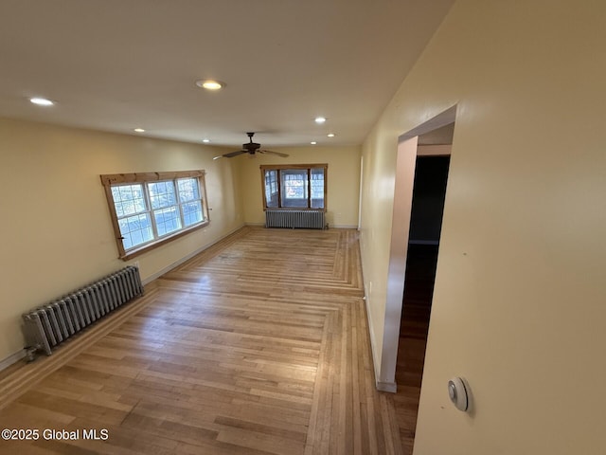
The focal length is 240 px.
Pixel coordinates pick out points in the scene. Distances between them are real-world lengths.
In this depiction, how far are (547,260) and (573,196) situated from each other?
0.42 ft

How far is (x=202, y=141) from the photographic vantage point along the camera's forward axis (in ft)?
16.3

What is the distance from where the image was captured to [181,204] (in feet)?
17.0

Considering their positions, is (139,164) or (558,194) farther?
(139,164)

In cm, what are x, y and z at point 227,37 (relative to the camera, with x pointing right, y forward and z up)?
(-30, 97, 76)

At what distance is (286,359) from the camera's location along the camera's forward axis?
8.34 feet

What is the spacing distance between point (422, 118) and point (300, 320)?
8.98ft

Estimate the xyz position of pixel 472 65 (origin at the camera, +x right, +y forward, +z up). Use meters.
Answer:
(0.50, 0.71, 0.48)

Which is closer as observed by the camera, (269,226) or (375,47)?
(375,47)

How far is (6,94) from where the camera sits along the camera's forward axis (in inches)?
62.3

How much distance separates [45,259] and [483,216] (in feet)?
13.3

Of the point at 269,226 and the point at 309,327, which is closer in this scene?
the point at 309,327

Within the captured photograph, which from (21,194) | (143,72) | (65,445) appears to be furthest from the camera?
(21,194)

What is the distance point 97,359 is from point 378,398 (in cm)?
290

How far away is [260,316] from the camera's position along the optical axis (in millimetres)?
3277

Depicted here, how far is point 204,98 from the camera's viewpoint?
177 centimetres

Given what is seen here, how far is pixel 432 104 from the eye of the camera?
1033 millimetres

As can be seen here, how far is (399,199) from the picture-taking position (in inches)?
65.9

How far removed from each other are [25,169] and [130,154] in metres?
1.39

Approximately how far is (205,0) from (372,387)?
2787mm

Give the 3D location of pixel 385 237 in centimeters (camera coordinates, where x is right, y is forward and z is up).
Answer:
(70, 202, -8)

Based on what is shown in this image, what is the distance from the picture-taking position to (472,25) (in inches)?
27.8

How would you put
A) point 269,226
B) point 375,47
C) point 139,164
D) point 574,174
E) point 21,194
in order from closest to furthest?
point 574,174 < point 375,47 < point 21,194 < point 139,164 < point 269,226
